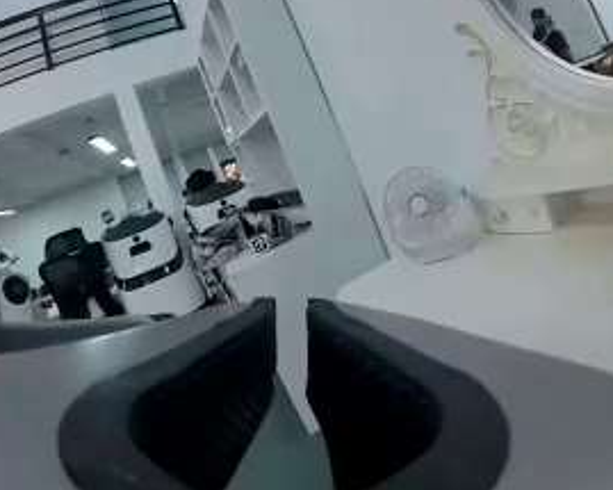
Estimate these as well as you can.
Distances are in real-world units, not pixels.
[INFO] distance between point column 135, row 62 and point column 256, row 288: 2.98m
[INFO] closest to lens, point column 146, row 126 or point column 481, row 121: point column 481, row 121
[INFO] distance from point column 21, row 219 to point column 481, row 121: 6.21m
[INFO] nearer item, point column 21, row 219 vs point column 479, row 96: point column 479, row 96
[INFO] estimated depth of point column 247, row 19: 1.13m
